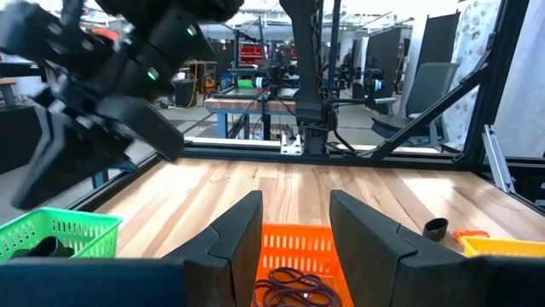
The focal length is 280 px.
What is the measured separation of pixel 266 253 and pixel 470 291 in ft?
0.936

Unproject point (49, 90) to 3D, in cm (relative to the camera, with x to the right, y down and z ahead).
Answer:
(-18.0, -5.2, 21.9)

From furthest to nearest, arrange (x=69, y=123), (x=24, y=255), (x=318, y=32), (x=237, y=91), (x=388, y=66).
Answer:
(x=388, y=66) > (x=237, y=91) > (x=318, y=32) > (x=24, y=255) > (x=69, y=123)

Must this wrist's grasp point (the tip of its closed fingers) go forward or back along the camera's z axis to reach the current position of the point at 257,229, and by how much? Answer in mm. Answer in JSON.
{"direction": "back", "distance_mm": 22}

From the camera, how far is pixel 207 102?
172.1 cm

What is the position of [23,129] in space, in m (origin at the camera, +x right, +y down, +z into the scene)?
(-2.642, -0.281, 2.874)

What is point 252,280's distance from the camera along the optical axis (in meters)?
0.082

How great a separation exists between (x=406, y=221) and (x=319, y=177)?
7.84 inches

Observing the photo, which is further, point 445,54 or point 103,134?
point 445,54

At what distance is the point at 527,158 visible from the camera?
2.156 feet

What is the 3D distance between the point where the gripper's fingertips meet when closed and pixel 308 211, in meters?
0.351

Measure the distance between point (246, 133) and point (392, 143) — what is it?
7.493 feet

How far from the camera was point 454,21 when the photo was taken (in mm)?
3147

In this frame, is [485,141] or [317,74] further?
[485,141]

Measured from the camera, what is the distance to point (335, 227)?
9.7 cm

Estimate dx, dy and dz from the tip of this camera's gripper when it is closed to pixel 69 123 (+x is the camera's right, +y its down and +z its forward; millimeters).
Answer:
(-156, -42, 84)

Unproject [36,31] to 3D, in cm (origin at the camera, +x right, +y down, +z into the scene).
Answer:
(-14.7, -7.6, 16.9)

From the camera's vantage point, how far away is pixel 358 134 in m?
3.555

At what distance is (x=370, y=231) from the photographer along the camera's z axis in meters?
0.072

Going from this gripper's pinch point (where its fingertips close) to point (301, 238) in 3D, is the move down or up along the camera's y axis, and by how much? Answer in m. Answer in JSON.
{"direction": "down", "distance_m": 0.072}

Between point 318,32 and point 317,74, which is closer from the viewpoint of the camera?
point 318,32

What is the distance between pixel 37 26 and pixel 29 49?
1.5 cm

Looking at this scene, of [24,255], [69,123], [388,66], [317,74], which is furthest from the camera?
[388,66]

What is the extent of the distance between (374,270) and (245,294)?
34mm

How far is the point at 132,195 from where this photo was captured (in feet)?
1.578

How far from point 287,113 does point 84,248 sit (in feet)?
4.858

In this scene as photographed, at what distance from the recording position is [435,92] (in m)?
2.369
